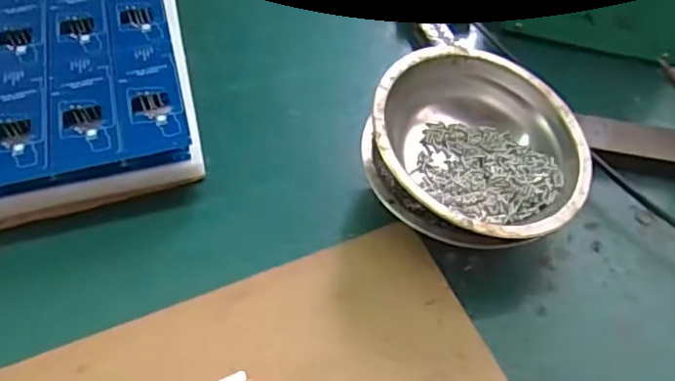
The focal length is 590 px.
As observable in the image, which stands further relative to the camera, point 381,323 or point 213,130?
point 213,130

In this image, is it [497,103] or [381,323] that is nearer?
[381,323]

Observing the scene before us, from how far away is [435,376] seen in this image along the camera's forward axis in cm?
30.2

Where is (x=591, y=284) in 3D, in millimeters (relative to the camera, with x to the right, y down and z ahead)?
(146, 54, 337)

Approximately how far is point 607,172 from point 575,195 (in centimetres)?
6.1

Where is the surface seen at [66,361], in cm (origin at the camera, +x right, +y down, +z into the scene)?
(-14.1, 8.9, 30.4)

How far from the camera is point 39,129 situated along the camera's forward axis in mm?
345

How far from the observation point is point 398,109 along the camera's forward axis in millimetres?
343

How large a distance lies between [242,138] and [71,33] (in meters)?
0.134

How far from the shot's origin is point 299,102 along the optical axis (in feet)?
1.376

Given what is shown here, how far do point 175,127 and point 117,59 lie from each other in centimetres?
7.5

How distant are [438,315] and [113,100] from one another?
0.232 meters

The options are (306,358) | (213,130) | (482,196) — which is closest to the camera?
(306,358)

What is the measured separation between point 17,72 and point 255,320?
8.75 inches

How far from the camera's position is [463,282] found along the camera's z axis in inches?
13.26

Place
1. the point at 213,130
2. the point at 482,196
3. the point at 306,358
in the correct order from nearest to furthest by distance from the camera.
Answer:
the point at 306,358, the point at 482,196, the point at 213,130

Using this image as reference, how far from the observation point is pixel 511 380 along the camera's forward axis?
0.993 feet

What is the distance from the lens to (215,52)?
17.46 inches

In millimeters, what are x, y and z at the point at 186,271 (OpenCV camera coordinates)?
(-89, 48, 346)

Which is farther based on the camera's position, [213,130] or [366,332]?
[213,130]

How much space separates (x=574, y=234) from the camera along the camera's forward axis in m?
0.358

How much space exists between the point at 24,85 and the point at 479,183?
0.286 meters

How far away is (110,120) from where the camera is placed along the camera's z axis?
0.350 meters
